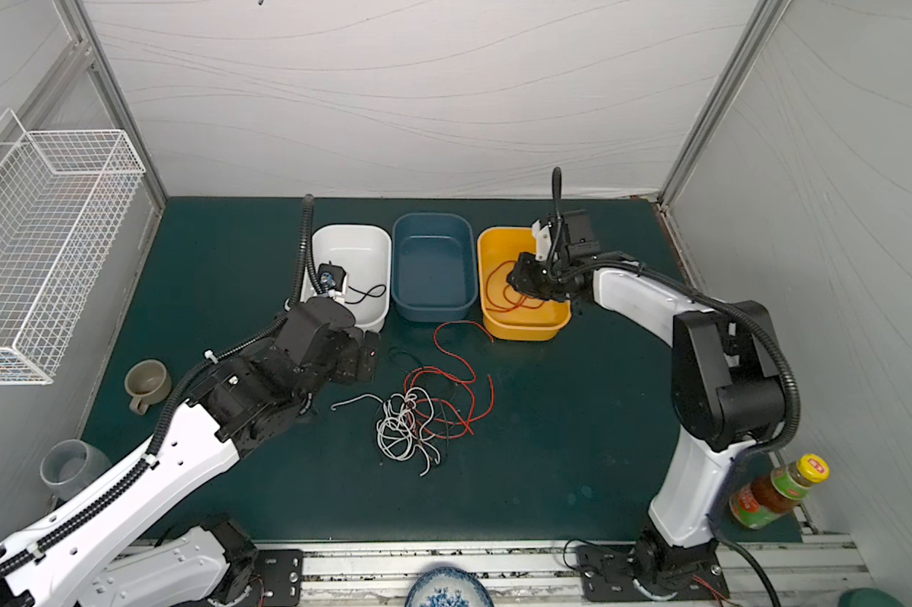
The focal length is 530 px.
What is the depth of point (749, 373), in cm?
54.0
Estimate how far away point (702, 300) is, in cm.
56.4
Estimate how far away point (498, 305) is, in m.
1.058
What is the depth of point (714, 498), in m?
0.590
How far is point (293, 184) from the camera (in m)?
1.227
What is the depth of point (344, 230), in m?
1.088
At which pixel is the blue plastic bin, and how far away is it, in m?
(435, 258), 1.128 m
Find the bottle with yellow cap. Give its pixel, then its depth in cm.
(758, 503), 74.3 cm
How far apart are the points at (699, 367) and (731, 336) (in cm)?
7.9
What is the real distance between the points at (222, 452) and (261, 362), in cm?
10.5
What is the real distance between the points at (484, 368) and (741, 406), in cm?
48.7
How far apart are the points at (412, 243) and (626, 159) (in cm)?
51.5
